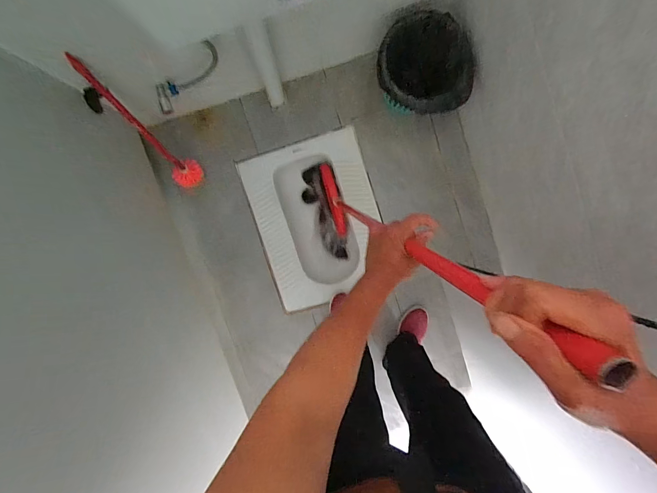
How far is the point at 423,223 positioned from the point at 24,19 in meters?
0.87

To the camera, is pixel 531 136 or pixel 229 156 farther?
pixel 229 156

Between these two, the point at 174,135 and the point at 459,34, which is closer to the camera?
the point at 459,34

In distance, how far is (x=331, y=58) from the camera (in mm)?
1119

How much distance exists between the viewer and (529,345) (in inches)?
8.49

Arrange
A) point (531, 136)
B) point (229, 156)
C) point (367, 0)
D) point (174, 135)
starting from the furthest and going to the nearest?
point (229, 156)
point (174, 135)
point (367, 0)
point (531, 136)

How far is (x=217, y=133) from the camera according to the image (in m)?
1.17

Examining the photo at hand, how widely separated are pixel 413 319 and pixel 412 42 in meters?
0.91

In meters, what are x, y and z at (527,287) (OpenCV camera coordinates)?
(0.128, 0.026, 0.218)

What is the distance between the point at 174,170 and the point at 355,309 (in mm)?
968

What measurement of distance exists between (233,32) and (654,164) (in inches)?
42.56

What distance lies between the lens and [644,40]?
53.1 cm

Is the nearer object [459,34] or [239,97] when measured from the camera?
[459,34]

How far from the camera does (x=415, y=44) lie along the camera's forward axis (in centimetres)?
102.6

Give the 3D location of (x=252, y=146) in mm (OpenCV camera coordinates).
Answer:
(-277, -366, 1237)

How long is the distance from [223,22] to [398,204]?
31.68 inches

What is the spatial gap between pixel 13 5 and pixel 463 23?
1027 mm

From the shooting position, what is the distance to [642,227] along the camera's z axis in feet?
2.12

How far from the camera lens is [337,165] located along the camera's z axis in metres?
1.24

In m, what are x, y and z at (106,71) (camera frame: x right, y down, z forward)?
(-0.555, -0.437, 0.843)

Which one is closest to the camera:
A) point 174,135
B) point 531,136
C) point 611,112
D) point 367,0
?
point 611,112

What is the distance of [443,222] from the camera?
126.2 centimetres

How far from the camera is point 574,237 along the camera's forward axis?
84.8 cm
